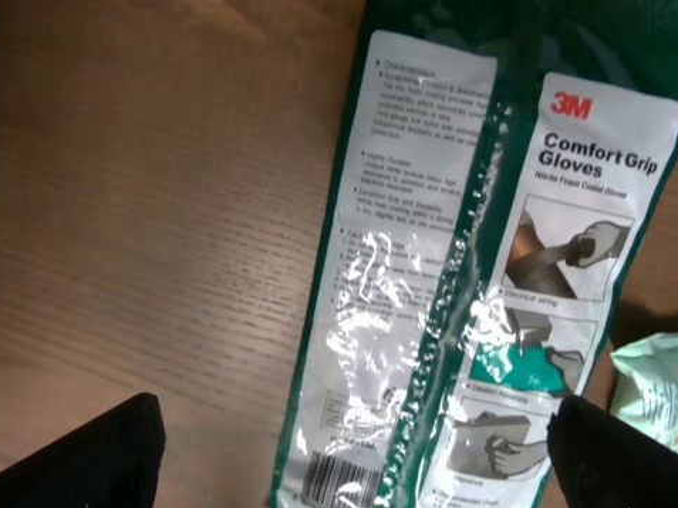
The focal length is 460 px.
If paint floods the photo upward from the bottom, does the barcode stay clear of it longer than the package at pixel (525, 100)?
No
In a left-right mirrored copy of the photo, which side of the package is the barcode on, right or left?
Right
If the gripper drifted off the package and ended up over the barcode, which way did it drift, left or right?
Left
